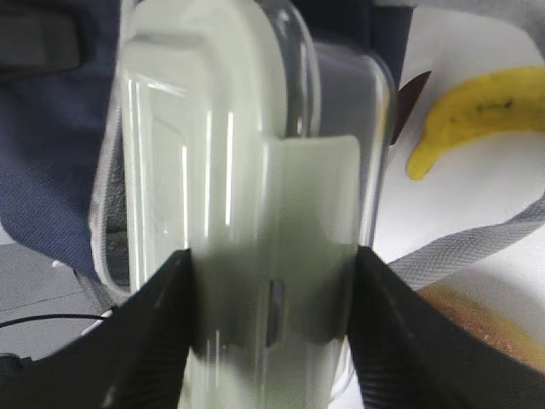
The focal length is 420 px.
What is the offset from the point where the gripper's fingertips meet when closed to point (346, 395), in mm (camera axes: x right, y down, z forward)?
(60, 144, 224)

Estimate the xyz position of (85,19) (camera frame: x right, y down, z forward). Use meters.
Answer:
(-0.084, -0.075, 0.187)

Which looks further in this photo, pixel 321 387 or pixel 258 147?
pixel 321 387

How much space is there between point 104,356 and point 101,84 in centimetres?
16.1

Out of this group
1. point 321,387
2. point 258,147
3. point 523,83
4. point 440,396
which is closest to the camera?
point 440,396

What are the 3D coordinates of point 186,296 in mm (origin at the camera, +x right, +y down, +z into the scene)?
(-22, 27, 105)

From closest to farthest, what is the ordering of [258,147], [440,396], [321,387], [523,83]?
1. [440,396]
2. [258,147]
3. [321,387]
4. [523,83]

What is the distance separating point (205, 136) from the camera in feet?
0.31

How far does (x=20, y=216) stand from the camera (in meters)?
0.21

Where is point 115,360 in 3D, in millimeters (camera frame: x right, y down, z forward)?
(-26, 28, 68)

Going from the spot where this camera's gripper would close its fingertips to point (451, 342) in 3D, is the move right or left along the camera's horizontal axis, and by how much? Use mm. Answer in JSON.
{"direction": "right", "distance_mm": 32}

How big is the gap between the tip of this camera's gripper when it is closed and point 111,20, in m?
0.14

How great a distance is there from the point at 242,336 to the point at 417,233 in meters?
0.23

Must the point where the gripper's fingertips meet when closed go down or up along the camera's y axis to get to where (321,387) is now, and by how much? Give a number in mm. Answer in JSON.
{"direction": "down", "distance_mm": 24}

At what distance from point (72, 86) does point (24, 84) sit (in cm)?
2.0

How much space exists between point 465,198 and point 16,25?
0.26 metres

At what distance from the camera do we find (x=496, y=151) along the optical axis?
261 millimetres

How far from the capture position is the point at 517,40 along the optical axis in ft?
0.82

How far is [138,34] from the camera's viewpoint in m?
0.12

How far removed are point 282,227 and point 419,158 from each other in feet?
0.74

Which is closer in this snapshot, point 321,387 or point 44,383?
point 44,383

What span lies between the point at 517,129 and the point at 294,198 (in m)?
0.21

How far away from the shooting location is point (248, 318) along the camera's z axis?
3.78 inches

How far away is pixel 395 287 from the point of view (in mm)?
93

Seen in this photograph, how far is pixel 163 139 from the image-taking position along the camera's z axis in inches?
4.55

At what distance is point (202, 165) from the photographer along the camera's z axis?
0.320 ft

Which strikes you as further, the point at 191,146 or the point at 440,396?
the point at 191,146
